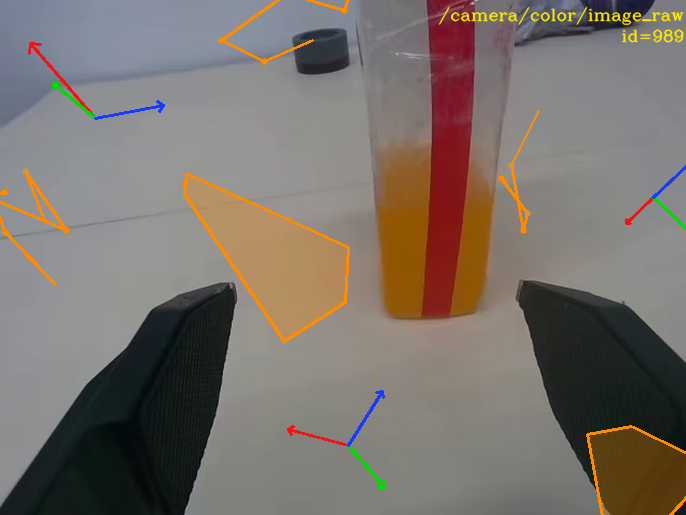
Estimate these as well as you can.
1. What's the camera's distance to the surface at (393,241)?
6.3 in.
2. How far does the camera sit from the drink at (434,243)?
6.2 in.
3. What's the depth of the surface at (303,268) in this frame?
8.1 in.
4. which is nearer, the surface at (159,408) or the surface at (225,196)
The surface at (159,408).
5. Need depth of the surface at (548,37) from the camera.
19.0 in.
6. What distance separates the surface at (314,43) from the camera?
17.9 in.
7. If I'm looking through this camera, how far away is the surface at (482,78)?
5.0 in.
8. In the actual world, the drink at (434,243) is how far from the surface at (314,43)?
15.0 in.
